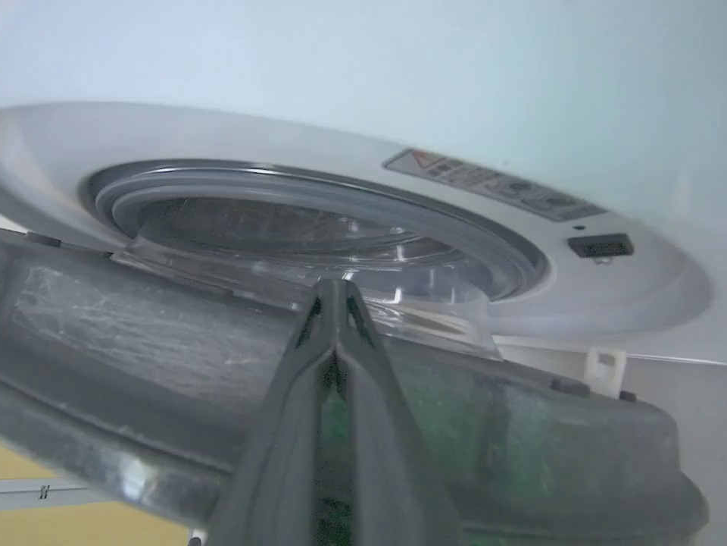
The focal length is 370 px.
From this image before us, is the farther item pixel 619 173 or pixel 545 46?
pixel 619 173

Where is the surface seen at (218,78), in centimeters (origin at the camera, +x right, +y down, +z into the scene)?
(-3.4, -4.6, 8.4)

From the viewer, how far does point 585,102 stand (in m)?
0.08

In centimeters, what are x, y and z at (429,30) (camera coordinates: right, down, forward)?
(1.2, -4.4, 6.8)

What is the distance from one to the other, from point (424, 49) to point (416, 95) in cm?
1.1

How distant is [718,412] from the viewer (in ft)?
1.60

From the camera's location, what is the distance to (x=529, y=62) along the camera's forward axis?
7.2cm

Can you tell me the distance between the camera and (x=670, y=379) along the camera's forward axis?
52.4 cm

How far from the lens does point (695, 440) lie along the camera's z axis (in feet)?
1.62

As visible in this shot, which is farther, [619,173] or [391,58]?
[619,173]

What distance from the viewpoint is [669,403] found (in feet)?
1.71

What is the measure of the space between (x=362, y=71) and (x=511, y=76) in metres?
0.03

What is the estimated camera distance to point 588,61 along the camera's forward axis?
70 mm

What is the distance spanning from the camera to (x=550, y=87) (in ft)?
0.25

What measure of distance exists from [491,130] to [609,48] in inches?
1.01

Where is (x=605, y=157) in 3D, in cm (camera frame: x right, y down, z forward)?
(5.7, -2.7, 9.2)

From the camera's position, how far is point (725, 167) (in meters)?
0.09

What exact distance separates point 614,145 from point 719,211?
4.5cm

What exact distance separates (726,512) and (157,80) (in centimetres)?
69.4
